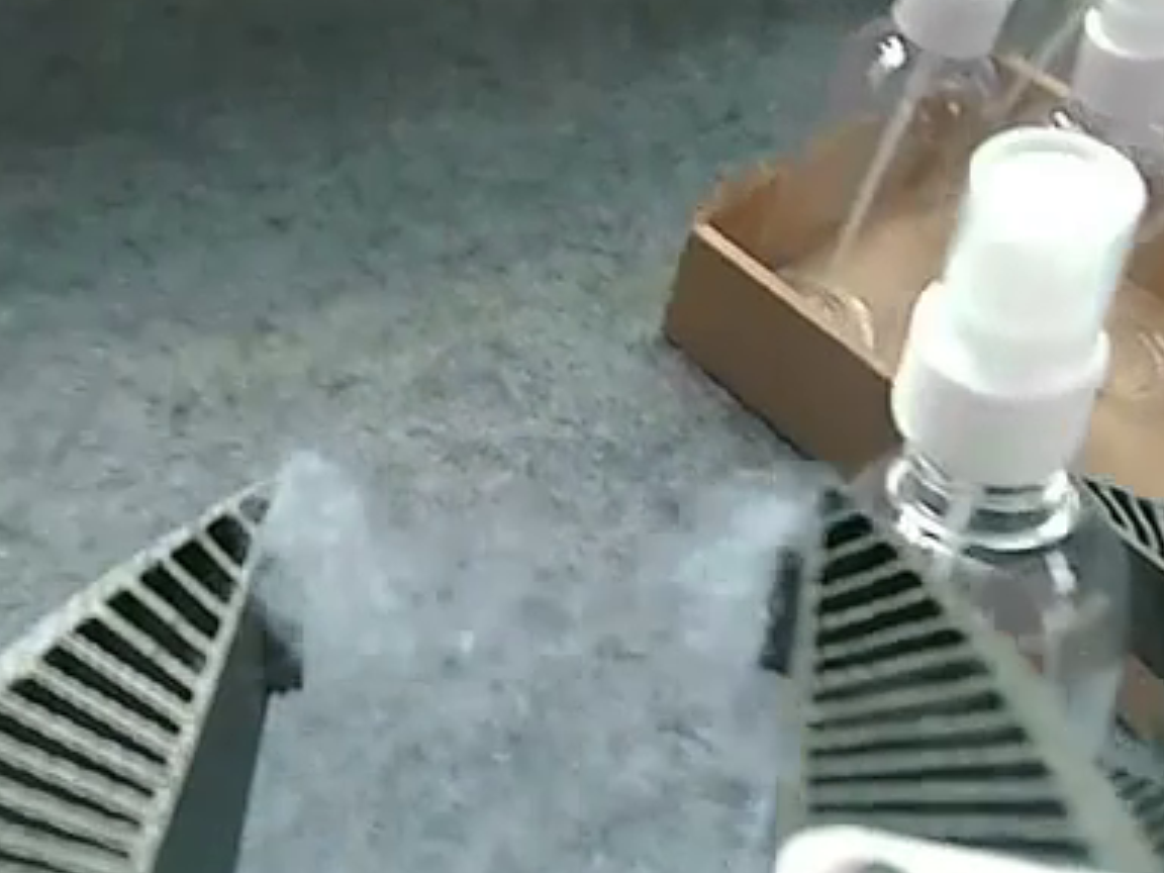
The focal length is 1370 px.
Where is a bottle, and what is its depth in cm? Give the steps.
Location: (916, 86)
Opposite edges: (843, 58), (985, 118)
Apparent span = √((985 - 843)² + (118 - 58)²) = 154 px
Physical span ≈ 3.7 cm
Distance from the camera = focal length · physical span / apparent span = 1370 · 3.7 / 154 = 32.9 cm
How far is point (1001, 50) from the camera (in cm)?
32.5
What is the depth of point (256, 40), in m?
0.448
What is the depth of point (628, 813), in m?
0.280
